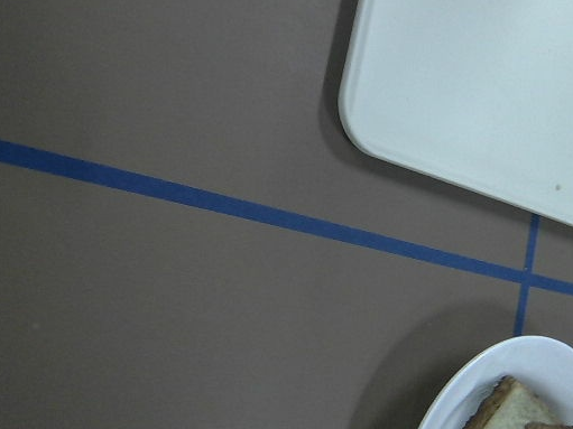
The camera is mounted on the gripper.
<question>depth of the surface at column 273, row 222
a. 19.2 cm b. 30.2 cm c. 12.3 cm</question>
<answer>b</answer>
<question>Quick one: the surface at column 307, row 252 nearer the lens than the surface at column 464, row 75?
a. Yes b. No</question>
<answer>a</answer>
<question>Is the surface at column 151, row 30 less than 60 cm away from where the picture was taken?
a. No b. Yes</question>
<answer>b</answer>
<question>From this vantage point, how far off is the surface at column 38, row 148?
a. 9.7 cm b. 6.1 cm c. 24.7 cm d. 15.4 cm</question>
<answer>c</answer>
